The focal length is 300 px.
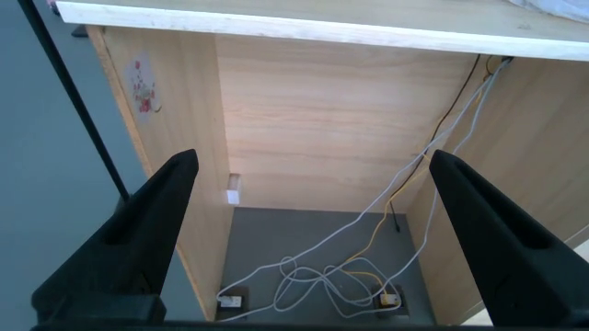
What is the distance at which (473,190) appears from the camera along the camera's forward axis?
10.7 centimetres

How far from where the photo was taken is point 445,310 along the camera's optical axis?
101.3 cm

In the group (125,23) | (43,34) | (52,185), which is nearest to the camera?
(125,23)

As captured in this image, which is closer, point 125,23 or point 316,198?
point 125,23

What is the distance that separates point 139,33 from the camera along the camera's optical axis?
1.059 feet

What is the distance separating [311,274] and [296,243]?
12.9 centimetres

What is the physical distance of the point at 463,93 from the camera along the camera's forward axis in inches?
34.77

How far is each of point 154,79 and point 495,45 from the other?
355 millimetres

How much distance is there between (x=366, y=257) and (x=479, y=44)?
1.008m

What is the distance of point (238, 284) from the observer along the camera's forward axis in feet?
3.478

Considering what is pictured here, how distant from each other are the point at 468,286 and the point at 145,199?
102.2 centimetres

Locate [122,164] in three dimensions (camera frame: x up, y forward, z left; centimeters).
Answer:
(5.3, 126.7, 72.4)

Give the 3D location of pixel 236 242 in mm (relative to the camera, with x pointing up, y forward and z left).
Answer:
(-246, 1153, 226)

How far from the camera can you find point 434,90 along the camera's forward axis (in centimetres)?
88.3

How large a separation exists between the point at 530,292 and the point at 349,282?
108.6cm

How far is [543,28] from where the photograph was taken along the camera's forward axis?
26.8cm

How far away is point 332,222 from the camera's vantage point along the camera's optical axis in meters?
1.243

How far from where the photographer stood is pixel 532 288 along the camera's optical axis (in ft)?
0.259

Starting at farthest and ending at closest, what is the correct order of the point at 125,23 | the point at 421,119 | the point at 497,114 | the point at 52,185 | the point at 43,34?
the point at 52,185, the point at 421,119, the point at 497,114, the point at 43,34, the point at 125,23

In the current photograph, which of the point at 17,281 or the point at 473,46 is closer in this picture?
the point at 473,46

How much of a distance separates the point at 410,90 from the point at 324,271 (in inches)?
26.62

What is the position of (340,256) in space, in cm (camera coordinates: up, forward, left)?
(-29.8, 116.0, -15.9)

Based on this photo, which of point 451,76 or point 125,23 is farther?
point 451,76
